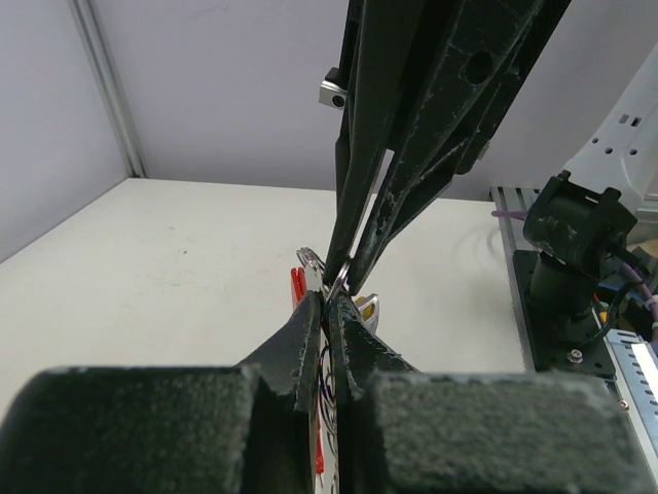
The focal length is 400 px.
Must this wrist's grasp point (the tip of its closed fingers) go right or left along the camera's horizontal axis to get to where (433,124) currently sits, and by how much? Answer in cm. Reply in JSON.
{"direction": "right", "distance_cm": 3.2}

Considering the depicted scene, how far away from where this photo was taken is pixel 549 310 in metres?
0.43

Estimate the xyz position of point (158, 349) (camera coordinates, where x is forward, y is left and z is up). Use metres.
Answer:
(0.432, 0.184, -0.106)

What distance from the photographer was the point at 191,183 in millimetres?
774

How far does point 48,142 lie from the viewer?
2.176 ft

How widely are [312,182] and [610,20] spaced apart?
51.5 centimetres

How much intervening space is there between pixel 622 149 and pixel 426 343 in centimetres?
25.3

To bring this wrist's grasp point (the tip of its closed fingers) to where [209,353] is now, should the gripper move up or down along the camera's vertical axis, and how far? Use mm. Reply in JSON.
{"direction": "down", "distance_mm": 90}

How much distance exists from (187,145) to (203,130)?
53 millimetres

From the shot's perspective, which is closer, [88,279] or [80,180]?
[88,279]

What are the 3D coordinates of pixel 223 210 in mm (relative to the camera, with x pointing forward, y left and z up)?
(682, 179, 69)

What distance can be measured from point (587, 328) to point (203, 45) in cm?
70.9

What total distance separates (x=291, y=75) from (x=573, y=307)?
0.55m

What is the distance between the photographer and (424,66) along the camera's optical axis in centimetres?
12.6

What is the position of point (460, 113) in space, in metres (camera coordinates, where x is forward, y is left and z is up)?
(0.122, -0.040, 0.042)

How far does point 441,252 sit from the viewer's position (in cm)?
55.4

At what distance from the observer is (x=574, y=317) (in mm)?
425

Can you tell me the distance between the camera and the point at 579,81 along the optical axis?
1.947ft

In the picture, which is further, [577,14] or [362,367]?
[577,14]

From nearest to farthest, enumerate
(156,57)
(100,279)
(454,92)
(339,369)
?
(339,369)
(454,92)
(100,279)
(156,57)

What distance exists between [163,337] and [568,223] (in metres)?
0.43

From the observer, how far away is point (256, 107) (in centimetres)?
72.9

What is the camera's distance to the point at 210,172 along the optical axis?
0.83 meters

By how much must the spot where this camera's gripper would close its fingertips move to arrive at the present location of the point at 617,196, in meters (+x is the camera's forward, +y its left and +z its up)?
(0.199, -0.251, 0.066)

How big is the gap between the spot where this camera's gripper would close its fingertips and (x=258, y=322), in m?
0.33

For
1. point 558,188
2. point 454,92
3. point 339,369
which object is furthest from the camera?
point 558,188

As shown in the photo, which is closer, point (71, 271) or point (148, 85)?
point (71, 271)
